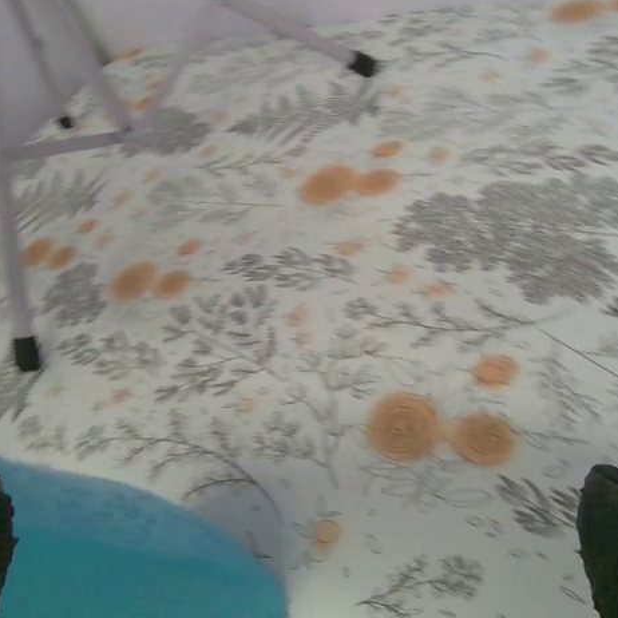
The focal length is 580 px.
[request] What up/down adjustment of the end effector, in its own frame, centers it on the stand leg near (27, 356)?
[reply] Down by 14.5 centimeters.
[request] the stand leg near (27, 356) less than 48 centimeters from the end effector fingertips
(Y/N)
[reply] Y.
